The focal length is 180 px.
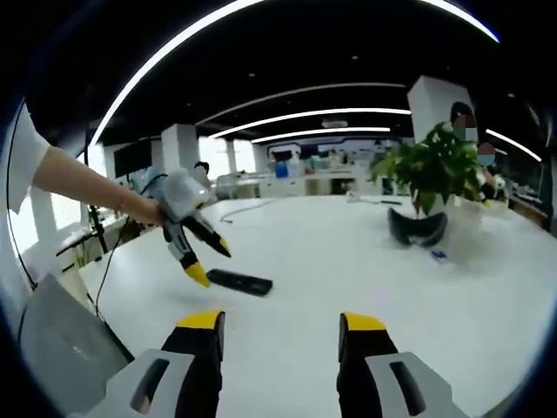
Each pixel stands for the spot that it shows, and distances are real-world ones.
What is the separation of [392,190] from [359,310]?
8.571 ft

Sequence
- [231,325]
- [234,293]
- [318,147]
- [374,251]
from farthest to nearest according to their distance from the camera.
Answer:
[318,147] > [374,251] > [234,293] > [231,325]

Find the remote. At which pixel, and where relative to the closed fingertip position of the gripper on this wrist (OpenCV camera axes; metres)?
(241, 281), offset (-0.082, 0.053, 0.204)

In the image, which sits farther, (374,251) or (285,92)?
(285,92)

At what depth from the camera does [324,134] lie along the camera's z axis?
4590mm

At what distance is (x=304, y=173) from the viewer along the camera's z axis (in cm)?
351.7

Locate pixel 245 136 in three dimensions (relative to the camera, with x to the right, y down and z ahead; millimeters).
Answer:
(-971, -2584, 4889)

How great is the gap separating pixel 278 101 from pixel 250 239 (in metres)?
4.01

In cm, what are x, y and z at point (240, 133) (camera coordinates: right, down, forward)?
(-112.3, -266.0, 484.0)

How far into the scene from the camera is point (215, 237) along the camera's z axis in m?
0.35

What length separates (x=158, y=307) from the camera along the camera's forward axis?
0.898ft

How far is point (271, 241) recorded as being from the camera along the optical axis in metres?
0.54

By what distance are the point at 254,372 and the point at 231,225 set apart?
24.74 inches

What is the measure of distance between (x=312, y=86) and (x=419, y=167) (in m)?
3.45

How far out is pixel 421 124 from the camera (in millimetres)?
2085

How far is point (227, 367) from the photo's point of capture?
0.17m

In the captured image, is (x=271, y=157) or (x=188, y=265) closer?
(x=188, y=265)

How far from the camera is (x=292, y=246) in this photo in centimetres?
48.5
